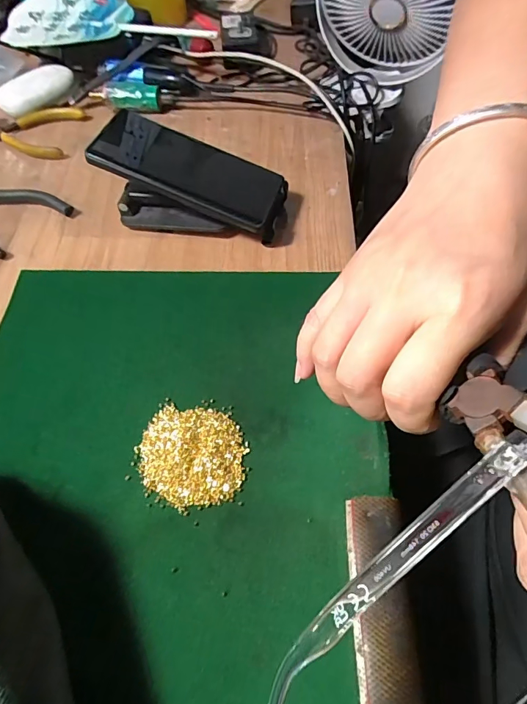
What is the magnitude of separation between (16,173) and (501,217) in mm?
495

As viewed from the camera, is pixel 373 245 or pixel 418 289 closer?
pixel 418 289

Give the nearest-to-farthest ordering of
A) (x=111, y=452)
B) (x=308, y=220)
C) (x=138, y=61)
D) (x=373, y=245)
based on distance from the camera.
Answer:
(x=373, y=245) → (x=111, y=452) → (x=308, y=220) → (x=138, y=61)

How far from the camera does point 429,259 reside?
15.2 centimetres

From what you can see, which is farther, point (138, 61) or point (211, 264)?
point (138, 61)

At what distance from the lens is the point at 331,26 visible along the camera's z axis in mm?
497

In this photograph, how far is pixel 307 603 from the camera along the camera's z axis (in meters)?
0.245

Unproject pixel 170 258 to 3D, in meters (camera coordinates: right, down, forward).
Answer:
(-0.086, -0.086, 0.398)

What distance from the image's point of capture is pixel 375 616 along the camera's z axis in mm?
237

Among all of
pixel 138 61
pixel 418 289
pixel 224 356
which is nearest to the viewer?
pixel 418 289

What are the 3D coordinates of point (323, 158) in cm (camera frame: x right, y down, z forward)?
(6.4, -20.7, 46.5)

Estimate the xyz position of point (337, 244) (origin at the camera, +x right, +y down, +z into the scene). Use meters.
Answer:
(0.069, -0.099, 0.400)

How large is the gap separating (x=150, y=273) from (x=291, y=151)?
0.217 meters

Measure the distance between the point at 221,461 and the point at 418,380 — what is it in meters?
0.177

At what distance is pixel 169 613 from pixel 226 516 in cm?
6.5

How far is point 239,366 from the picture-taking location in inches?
13.29

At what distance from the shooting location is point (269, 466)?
0.291 m

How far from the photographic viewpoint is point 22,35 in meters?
0.534

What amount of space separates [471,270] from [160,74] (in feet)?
1.690

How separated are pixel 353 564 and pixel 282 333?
181 mm

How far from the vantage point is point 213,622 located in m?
0.243

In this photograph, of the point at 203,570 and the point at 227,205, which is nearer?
the point at 203,570

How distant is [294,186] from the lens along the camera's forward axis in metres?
0.446
